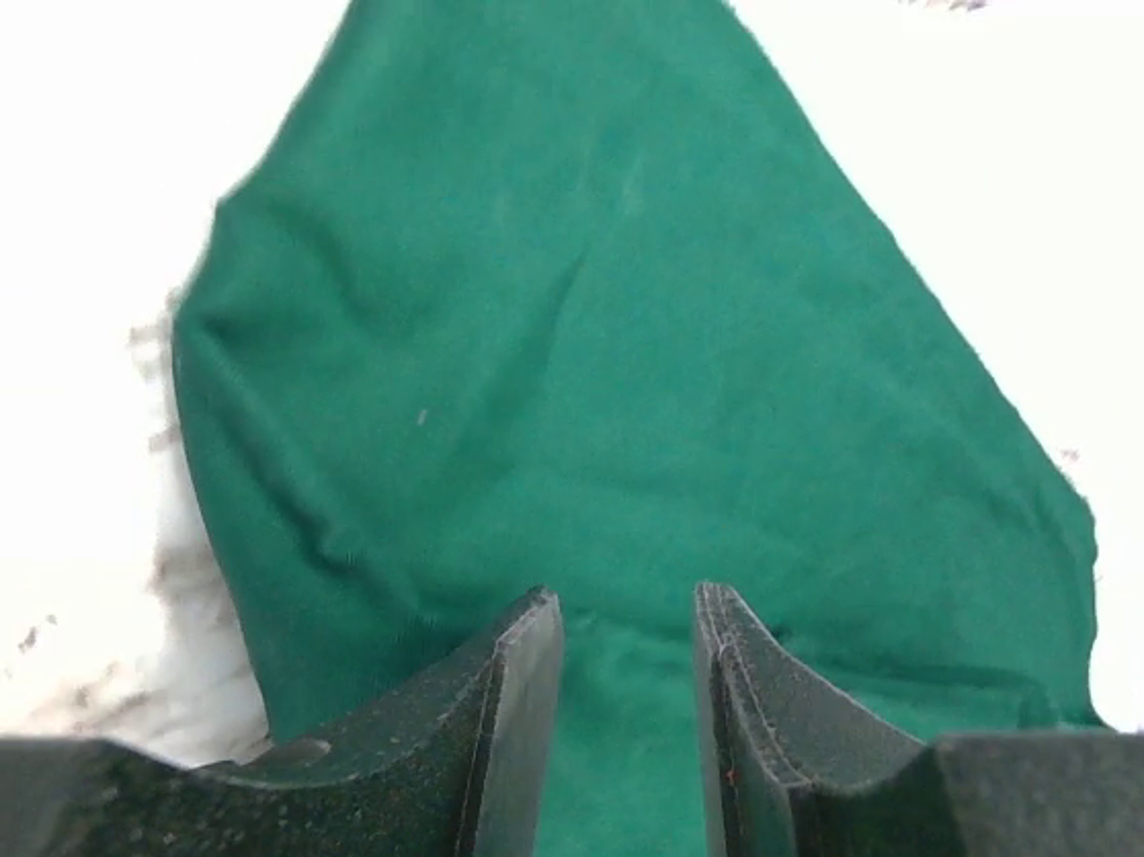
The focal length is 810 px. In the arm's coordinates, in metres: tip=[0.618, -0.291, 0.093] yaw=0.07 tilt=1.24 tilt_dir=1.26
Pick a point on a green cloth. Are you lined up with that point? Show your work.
Green cloth: at (548, 308)
Going straight down, the gripper lands at: (458, 614)
Error right in the image ≈ 0.021 m
Error up in the image ≈ 0.081 m
Image right, in the arm's axes = (cos(yaw), sin(yaw)) = (cos(0.07), sin(0.07)) = (0.998, 0.070)
Image up, in the arm's axes = (-sin(yaw), cos(yaw)) = (-0.070, 0.998)
Move = error right × image right + error up × image up = 0.021 × (0.998, 0.070) + 0.081 × (-0.070, 0.998) = (0.015, 0.082) m
New position = tip + move = (0.618, -0.291) + (0.015, 0.082) = (0.633, -0.209) m
Distance to move = √(0.015² + 0.082²) = 0.083 m
Lined up (within 0.02 m)? 0.083 ≥ 0.02, so no
